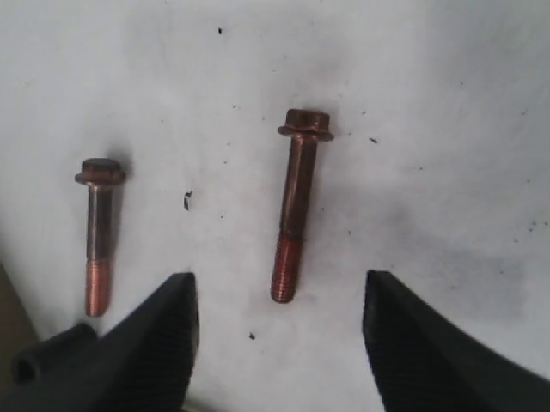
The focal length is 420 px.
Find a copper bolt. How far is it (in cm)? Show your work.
Pixel: (295, 207)
Edges: (299, 267), (306, 110)
Size in the image = √((306 − 299)² + (267 − 110)²) = 157 px
Physical size ≈ 6.0 cm
Depth = focal length × physical size / size in the image = 420 × 6.0 / 157 = 16.1 cm
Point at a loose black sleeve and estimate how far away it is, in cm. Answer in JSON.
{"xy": [43, 365], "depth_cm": 18.0}
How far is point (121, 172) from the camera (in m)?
0.186
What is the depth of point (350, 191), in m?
0.156
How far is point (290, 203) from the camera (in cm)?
15.6
